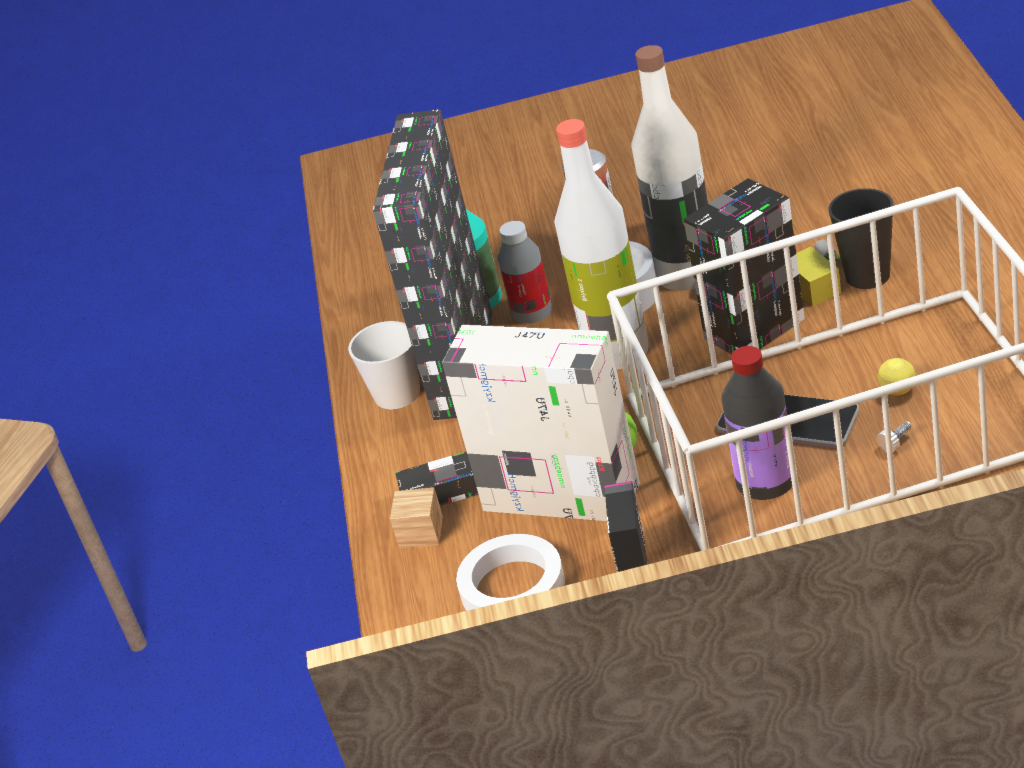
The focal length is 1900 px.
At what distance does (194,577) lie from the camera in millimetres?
3231

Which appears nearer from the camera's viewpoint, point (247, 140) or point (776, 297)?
point (776, 297)

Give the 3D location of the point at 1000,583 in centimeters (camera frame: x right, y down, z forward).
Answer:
(41.5, 16.9, 161.6)

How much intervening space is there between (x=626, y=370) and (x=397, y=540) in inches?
12.57

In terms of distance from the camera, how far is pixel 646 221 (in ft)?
7.31

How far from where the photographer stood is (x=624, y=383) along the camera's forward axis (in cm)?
214.3

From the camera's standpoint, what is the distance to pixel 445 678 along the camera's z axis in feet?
5.19

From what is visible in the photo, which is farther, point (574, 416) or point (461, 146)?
point (461, 146)

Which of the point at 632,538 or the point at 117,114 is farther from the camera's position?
the point at 117,114

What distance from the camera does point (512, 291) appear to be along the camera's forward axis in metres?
2.25

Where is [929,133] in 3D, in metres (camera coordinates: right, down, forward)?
(0.531, -0.318, 2.418)

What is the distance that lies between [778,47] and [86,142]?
7.654 feet

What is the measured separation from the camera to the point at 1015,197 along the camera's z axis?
2274 mm

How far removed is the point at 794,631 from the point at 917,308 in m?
0.64

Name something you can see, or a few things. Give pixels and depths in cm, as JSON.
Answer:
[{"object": "cup", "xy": [860, 236], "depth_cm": 213.5}, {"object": "block", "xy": [815, 276], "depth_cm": 217.0}]

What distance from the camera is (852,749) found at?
5.622 feet

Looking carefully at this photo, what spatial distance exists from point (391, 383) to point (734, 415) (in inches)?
17.67

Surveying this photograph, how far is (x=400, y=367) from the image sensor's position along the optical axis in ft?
7.05
